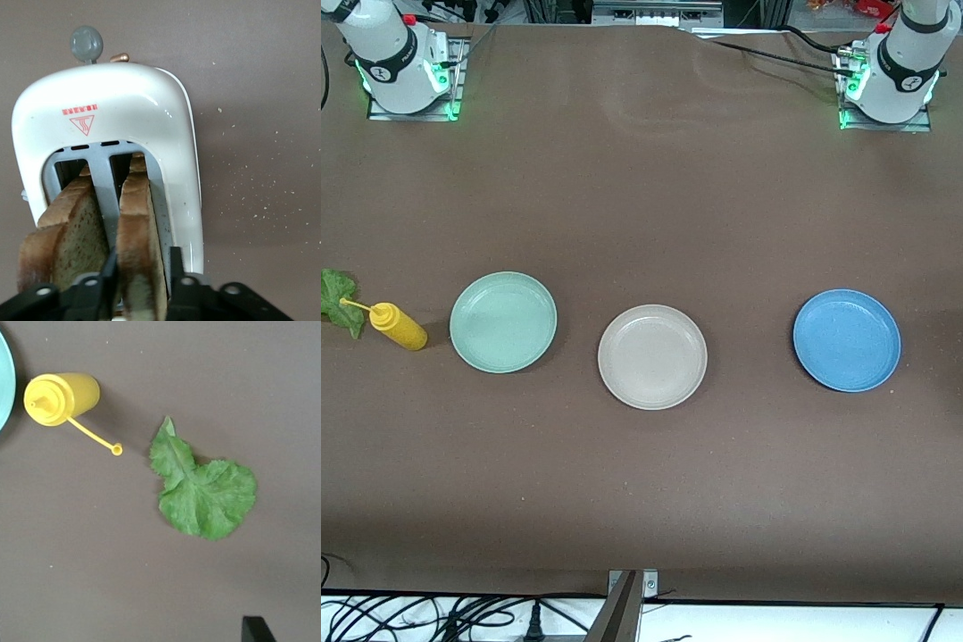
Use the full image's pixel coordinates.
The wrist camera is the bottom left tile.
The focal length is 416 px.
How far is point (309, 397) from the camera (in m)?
0.50
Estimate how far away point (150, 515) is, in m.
0.55
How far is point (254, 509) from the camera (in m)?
0.54
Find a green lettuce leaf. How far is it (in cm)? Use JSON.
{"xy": [204, 489], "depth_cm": 52.7}
